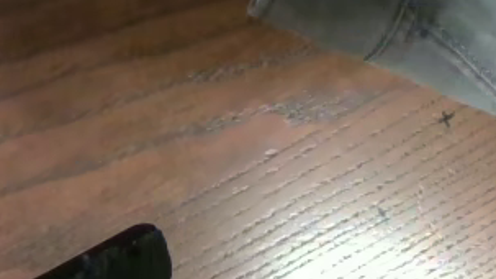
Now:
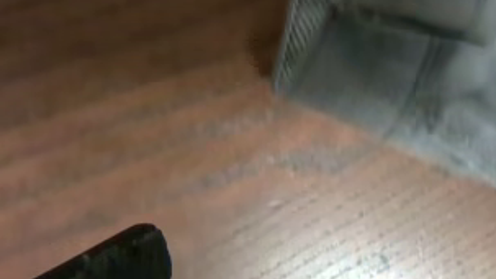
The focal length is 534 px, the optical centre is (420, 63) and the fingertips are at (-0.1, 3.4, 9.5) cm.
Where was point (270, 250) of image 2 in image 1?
[265, 199]
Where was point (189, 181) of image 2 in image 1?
[180, 126]
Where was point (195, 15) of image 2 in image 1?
out of view
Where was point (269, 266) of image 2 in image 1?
[263, 216]
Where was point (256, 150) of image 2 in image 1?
[250, 97]
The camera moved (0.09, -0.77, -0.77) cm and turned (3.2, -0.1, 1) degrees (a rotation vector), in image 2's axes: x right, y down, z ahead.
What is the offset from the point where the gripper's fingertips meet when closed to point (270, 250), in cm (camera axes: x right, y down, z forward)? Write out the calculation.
In image 1: (265, 199)
Lens distortion: small
Corrected for the turn = (265, 199) rotated by (-3.2, 0.1, -1) degrees = (266, 234)
Shift in y = 234 - 250 = -16 px
Pixels from centre = 234 - 63 = 171 px
Depth = (focal length * move down - pixels from centre * move ahead) / shift = (534 * (-0.77) - 171 * (-0.77)) / (-16) = (-411.18 - (-131.67)) / (-16) = -279.51 / (-16) = 17.5 cm
Right of the camera = (x - centre x) * depth / focal length = (270 - 420) * 17.5 / 534 = -4.9 cm
Down from the camera = (y - centre y) * depth / focal length = (250 - 63) * 17.5 / 534 = 6.1 cm
Offset = (right, down, depth) - fingertips = (-4.9, 6.1, 17.5) - (-0.1, 3.4, 9.5) = (-4.8, 2.7, 8.0) cm
Is that point where the fingertips would close? no
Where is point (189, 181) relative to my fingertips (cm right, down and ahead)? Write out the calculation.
In image 1: (180, 126)
Lens distortion: small
Corrected for the turn = (180, 126) rotated by (-3.2, 0.1, -1) degrees = (181, 161)
Shift in y = 161 - 181 = -20 px
Pixels from centre = 161 - 63 = 98 px
Depth = (focal length * move down - pixels from centre * move ahead) / shift = (534 * (-0.77) - 98 * (-0.77)) / (-20) = (-411.18 - (-75.46)) / (-20) = -335.72 / (-20) = 16.8 cm
Right of the camera = (x - centre x) * depth / focal length = (189 - 420) * 16.8 / 534 = -7.3 cm
Down from the camera = (y - centre y) * depth / focal length = (181 - 63) * 16.8 / 534 = 3.7 cm
Offset = (right, down, depth) - fingertips = (-7.3, 3.7, 16.8) - (-0.1, 3.4, 9.5) = (-7.2, 0.3, 7.3) cm
Is that point where the fingertips would close? no
